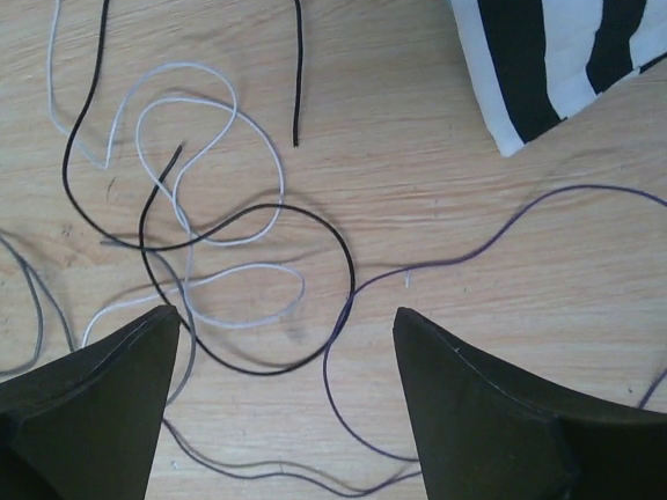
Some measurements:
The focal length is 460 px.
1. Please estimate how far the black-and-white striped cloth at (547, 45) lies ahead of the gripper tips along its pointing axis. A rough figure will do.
Along the tool axis, the black-and-white striped cloth sits beyond the tool tip by 10 centimetres.
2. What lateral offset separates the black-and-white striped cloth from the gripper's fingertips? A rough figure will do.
For the fingers to line up with the black-and-white striped cloth, the hand should shift 10 centimetres to the right.
